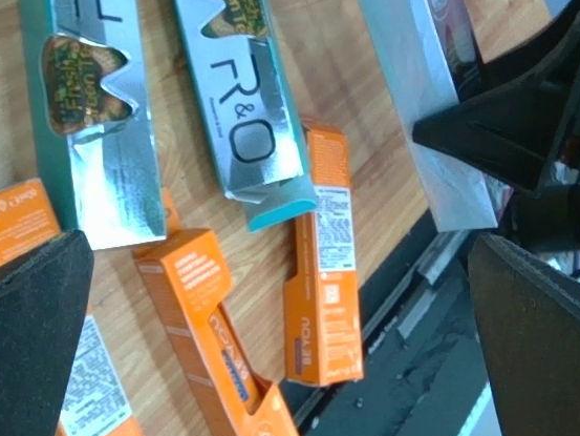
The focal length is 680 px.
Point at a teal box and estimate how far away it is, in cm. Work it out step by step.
Location: (252, 119)
Endpoints: (188, 57), (273, 35)
Span in pixels = sqrt((273 - 188)^2 + (57 - 35)^2) = 88 px
Actual span: about 5.1 cm
Depth = focal length * actual span / span in pixels = 680 * 5.1 / 88 = 39.4 cm
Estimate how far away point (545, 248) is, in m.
0.582
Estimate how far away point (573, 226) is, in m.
0.561
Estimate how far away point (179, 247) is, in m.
0.359
